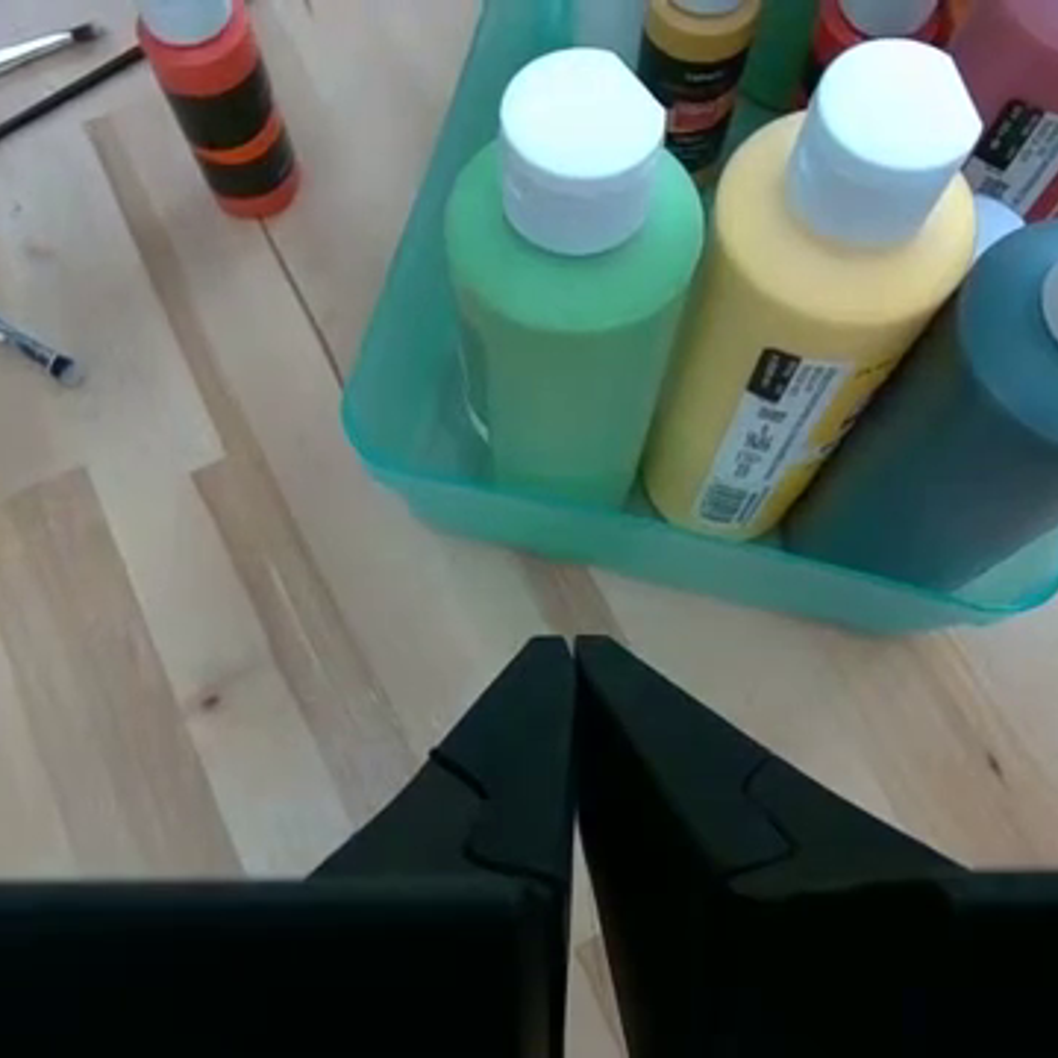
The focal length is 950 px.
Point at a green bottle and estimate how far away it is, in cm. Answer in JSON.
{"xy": [577, 216], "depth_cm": 15.8}
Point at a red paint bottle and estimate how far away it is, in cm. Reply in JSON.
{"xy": [186, 57], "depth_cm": 27.1}
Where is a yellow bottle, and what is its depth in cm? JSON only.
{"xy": [844, 224], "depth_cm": 16.5}
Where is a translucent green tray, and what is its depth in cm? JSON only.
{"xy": [407, 424], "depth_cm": 30.2}
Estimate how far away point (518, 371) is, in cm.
19.3
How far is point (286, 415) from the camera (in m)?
0.319
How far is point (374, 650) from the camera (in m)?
0.292
